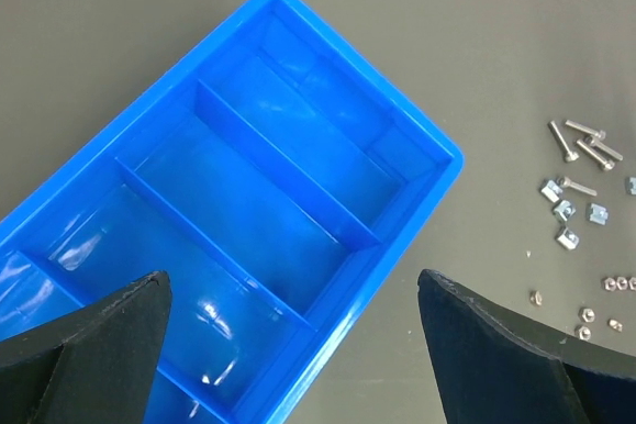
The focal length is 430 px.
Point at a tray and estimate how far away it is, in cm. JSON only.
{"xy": [416, 137], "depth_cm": 33.3}
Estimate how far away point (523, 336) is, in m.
0.087
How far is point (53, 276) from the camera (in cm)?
26.9
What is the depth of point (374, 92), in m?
0.325
